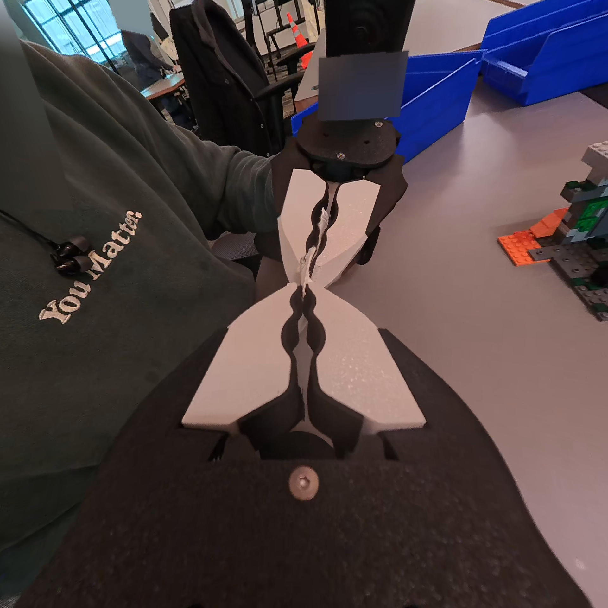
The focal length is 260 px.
- the point at column 454, row 280-the point at column 258, row 308 closer to camera: The point at column 258, row 308
- the point at column 437, row 85 z distance from camera: 40.5cm
- distance from camera to the point at column 598, row 1: 50.4cm
- nearer item, the point at column 87, row 46 vs the point at column 197, row 193: The point at column 197, row 193
- the point at column 331, row 190 distance from viewpoint: 19.7cm
